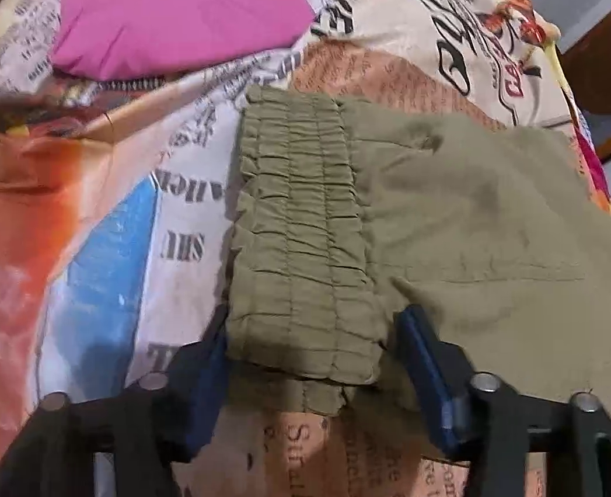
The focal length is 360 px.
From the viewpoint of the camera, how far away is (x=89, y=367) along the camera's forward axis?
5.43 inches

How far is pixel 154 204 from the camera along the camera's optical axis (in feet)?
0.590

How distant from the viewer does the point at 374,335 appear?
0.362ft

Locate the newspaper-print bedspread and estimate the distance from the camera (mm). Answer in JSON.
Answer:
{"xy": [96, 208], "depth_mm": 218}

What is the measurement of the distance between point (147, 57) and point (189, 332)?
0.224m

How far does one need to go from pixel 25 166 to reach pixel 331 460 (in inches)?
9.60

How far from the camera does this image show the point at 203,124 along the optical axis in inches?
9.16

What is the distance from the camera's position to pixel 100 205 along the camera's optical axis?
219 millimetres

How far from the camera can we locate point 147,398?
2.81 inches

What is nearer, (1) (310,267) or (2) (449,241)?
(1) (310,267)

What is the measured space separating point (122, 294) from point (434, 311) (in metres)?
0.140

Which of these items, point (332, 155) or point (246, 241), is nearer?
point (246, 241)

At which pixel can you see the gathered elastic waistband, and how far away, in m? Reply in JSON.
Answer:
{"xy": [300, 226], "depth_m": 0.132}

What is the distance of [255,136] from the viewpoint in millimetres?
157

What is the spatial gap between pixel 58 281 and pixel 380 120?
186mm

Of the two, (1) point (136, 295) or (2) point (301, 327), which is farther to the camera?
(1) point (136, 295)

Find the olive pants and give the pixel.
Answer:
[435, 219]

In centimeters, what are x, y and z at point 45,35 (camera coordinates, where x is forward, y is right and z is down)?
(21.3, -23.6, -18.1)

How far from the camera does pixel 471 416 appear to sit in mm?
68

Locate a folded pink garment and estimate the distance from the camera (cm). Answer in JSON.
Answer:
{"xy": [183, 16], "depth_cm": 26.6}

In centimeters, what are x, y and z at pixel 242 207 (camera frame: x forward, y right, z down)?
(13.3, -2.4, -1.5)
